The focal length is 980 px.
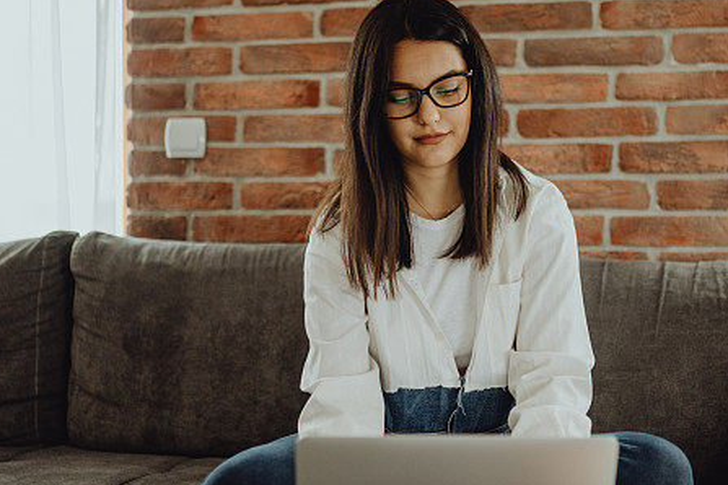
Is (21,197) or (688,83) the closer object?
(688,83)

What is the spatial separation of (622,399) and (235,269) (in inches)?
33.5

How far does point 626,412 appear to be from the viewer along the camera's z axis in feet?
5.83

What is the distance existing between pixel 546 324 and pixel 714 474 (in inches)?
19.5

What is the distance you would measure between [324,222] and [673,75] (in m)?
0.99

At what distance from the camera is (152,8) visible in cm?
259

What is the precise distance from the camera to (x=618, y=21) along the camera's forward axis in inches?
88.5

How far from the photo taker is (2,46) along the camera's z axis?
9.14 feet

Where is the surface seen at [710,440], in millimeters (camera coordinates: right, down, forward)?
(633, 361, 1731)

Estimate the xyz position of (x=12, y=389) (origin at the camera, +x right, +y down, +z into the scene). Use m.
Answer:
(-0.76, 0.32, 2.17)

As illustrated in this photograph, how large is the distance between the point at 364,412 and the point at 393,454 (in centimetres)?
53

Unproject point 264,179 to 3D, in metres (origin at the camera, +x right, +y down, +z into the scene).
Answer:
(-0.25, -0.16, 2.49)

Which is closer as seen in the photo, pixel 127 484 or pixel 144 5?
pixel 127 484

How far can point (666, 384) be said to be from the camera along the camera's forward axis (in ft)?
5.81

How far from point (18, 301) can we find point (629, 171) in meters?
1.40

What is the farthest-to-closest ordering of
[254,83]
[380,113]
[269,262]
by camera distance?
[254,83], [269,262], [380,113]

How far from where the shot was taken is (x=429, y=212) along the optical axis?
1687 millimetres

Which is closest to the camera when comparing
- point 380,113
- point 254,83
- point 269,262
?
point 380,113

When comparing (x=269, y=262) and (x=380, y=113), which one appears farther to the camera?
(x=269, y=262)

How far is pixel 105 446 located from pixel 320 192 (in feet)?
2.58

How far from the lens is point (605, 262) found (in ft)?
6.37

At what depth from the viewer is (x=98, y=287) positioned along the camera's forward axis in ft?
7.17

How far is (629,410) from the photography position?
1775 millimetres
